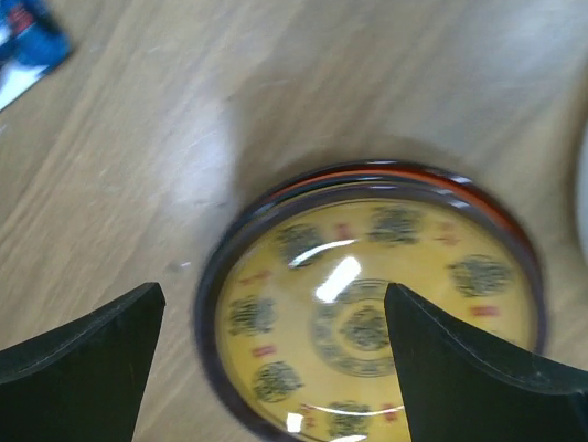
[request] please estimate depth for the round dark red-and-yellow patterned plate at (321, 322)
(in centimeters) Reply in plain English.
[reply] Seen from the camera, the round dark red-and-yellow patterned plate at (321, 322) lies at a depth of 19.9 cm.
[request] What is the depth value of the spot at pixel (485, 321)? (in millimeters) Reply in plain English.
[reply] Measured from the camera, the spot at pixel (485, 321) is 191 mm away.
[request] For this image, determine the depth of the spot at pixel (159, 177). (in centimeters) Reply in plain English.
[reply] Along the camera's viewing axis, the spot at pixel (159, 177) is 20.1 cm out.
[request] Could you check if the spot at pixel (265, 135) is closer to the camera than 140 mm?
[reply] no
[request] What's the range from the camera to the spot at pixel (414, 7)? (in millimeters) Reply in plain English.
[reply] Relative to the camera, the spot at pixel (414, 7) sits at a depth of 168 mm.
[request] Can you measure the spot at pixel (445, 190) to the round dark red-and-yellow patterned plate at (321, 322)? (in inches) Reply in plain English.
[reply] distance from the spot at pixel (445, 190) to the round dark red-and-yellow patterned plate at (321, 322) is roughly 3.2 in
